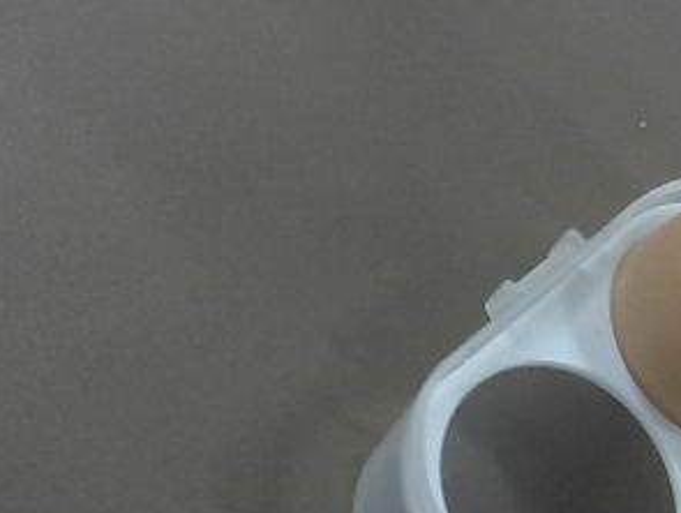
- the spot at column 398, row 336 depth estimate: 213 millimetres
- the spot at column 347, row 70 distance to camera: 241 millimetres
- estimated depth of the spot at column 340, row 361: 206 millimetres
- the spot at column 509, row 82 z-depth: 255 millimetres
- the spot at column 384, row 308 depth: 215 millimetres
